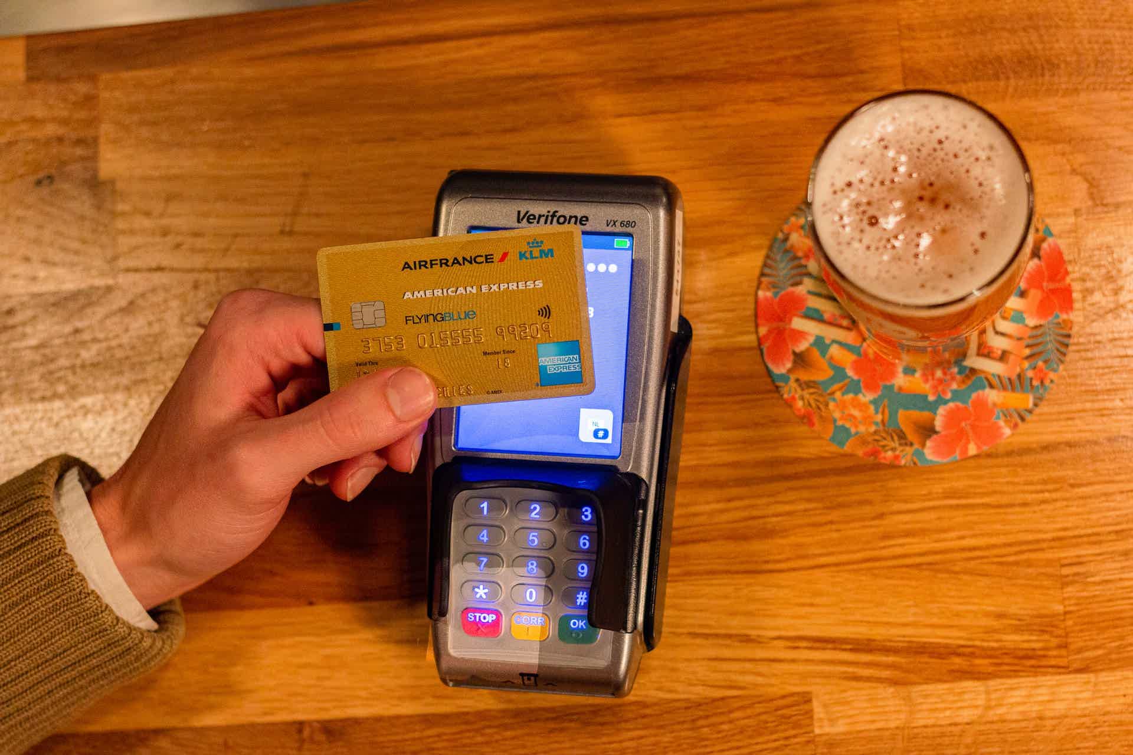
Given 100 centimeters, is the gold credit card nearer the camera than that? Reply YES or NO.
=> YES
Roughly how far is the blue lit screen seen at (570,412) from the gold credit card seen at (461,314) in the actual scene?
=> around 5.3 centimeters
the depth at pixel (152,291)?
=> around 52.3 centimeters
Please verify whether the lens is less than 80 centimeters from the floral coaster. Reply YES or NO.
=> YES
